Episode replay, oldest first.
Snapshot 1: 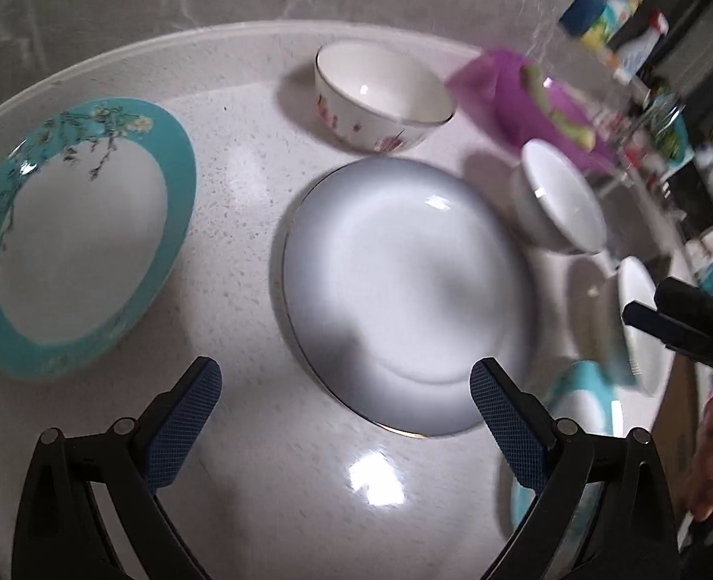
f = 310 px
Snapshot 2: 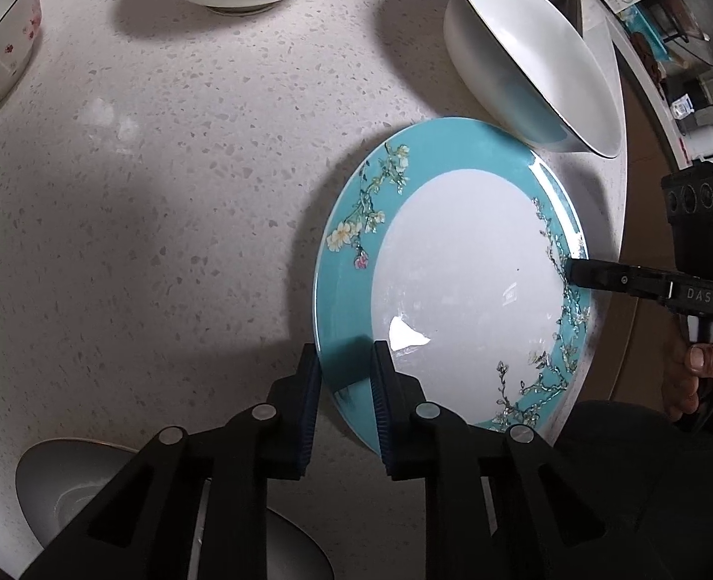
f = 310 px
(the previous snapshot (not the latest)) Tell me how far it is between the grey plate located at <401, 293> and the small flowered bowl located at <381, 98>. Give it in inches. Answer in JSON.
{"value_in": 9.0}
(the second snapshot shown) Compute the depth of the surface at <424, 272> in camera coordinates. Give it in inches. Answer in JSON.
{"value_in": 5.7}
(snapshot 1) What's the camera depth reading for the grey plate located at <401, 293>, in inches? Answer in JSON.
{"value_in": 9.4}
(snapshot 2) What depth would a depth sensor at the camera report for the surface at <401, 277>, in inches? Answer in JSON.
{"value_in": 5.6}
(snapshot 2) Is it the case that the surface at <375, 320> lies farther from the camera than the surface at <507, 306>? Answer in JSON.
{"value": false}
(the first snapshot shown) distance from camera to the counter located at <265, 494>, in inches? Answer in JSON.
{"value_in": 6.3}
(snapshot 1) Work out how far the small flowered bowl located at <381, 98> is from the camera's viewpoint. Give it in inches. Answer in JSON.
{"value_in": 11.8}
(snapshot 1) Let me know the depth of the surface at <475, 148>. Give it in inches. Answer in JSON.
{"value_in": 13.7}
